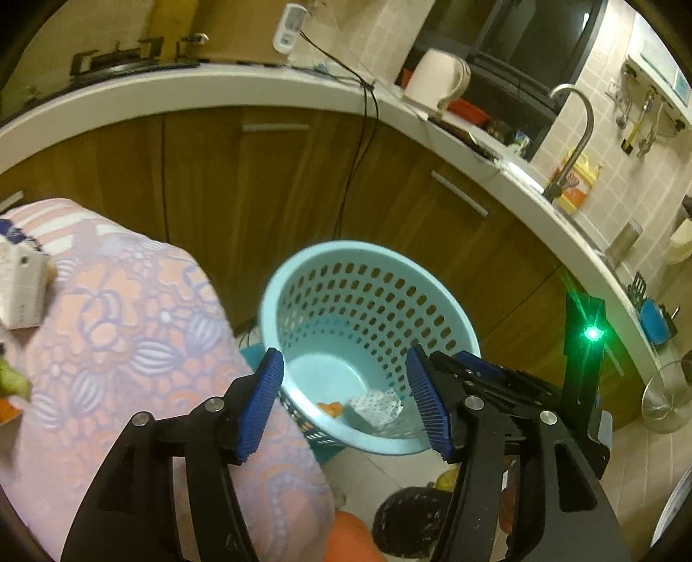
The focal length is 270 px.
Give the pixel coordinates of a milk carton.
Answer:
[20,285]

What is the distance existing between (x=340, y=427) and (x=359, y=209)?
55.7cm

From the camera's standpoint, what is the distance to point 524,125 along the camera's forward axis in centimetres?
70.4

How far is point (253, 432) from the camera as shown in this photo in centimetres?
7.5

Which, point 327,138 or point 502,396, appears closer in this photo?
point 502,396

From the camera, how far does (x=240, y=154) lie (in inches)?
15.30

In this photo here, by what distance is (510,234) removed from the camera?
0.432 meters

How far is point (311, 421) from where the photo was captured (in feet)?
0.622

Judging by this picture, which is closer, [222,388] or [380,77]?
[222,388]

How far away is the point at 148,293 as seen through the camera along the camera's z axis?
0.501ft

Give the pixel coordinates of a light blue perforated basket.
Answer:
(368, 277)

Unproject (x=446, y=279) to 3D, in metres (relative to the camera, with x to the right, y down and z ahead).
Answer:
(0.228, -0.017, 0.572)

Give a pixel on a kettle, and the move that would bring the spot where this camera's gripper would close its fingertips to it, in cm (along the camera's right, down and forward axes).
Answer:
(437, 78), offset (28.9, -69.4, 48.1)

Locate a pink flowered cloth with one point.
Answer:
(113, 329)

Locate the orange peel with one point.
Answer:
(331, 409)

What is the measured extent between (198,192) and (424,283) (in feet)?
1.292

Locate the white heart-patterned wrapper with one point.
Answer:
(375, 402)

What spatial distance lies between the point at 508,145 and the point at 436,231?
0.645 m

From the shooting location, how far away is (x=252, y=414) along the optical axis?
0.077 m

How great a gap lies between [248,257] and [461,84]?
0.806 meters

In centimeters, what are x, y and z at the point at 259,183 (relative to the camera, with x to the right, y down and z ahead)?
(-16.9, -20.0, 47.1)

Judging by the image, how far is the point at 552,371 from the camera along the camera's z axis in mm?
455

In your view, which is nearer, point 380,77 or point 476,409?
point 476,409
